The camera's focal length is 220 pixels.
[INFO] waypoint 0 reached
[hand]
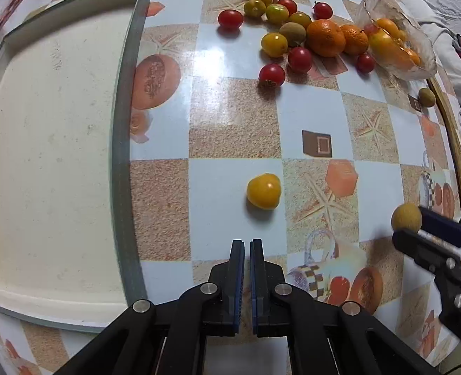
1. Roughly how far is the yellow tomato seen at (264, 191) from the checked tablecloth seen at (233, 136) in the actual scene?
2 inches
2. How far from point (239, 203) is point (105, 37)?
8 inches
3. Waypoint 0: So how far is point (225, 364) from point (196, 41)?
10 inches
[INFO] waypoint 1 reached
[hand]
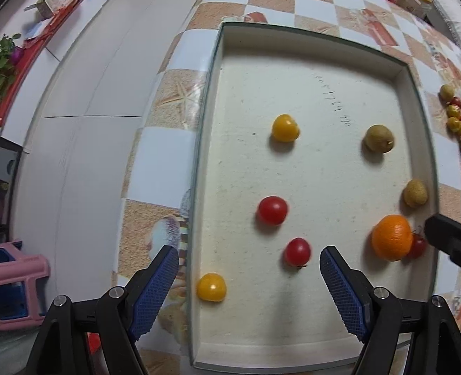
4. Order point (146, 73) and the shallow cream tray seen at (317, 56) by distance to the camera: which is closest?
the shallow cream tray seen at (317, 56)
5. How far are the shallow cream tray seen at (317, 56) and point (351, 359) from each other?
12 inches
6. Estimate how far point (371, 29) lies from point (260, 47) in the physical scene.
8 inches
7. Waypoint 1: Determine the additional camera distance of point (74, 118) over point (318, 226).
28 inches
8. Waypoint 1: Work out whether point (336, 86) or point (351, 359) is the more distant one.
point (336, 86)
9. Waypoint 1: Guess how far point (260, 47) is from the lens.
7 inches
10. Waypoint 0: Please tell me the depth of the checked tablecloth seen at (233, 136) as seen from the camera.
6 inches
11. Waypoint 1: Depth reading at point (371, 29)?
8 inches
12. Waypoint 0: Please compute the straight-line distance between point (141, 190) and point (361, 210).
7 inches
